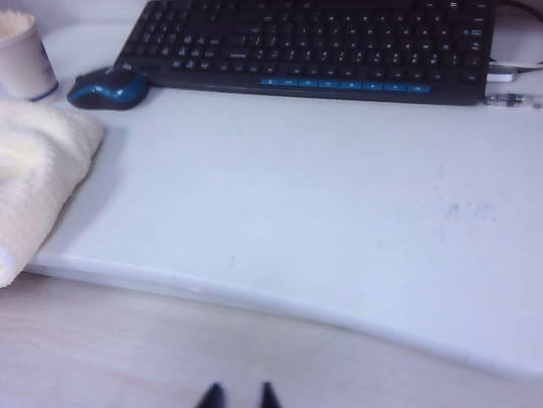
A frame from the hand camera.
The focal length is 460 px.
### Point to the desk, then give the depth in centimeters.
(111,364), 38 centimetres

